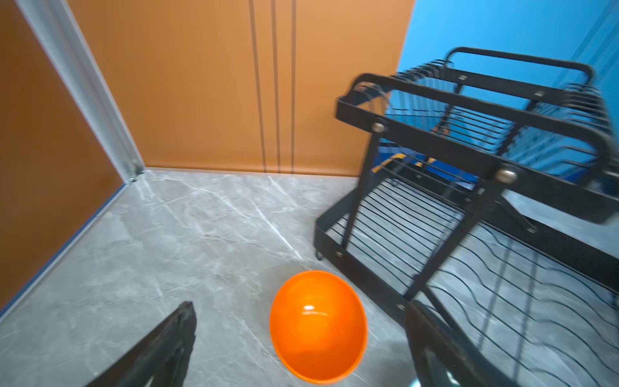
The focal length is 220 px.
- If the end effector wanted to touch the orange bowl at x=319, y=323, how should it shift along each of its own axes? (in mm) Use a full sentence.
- In the end effector's own frame, reaching the orange bowl at x=319, y=323 takes a move of 22 mm right, 188 mm down and 119 mm forward.
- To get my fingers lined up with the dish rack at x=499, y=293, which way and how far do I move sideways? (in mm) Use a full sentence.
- The left/right gap between the gripper fingers and the dish rack at x=499, y=293 measures 308 mm right.
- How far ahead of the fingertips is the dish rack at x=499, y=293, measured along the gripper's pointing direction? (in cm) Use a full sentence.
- Ignoring sideways offset, the dish rack at x=499, y=293 is ahead of the fingertips along the gripper's pointing direction by 17.1 cm.
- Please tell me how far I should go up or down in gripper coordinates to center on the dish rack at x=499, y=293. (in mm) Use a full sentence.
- The up/down offset of the dish rack at x=499, y=293 from the tool axis, in the tool frame, is 199 mm down.
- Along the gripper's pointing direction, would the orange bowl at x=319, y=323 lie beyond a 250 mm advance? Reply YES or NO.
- NO.
